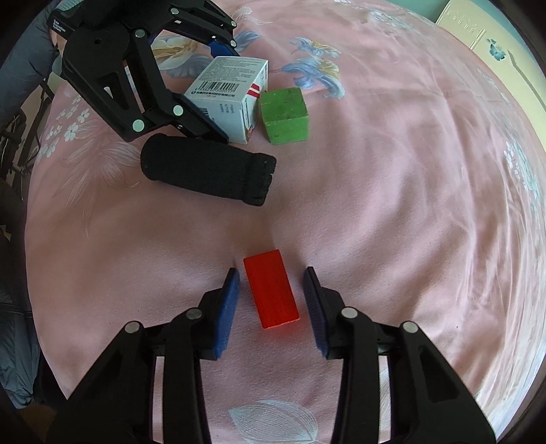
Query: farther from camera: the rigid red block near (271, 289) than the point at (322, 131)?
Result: no
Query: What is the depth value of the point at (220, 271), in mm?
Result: Around 117 millimeters.
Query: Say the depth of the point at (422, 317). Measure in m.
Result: The point at (422, 317) sits about 0.105 meters away.
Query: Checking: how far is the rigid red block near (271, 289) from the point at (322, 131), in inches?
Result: Somewhere around 4.5 inches.
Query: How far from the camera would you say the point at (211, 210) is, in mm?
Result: 127 millimeters, roughly.
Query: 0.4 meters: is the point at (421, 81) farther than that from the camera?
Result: no
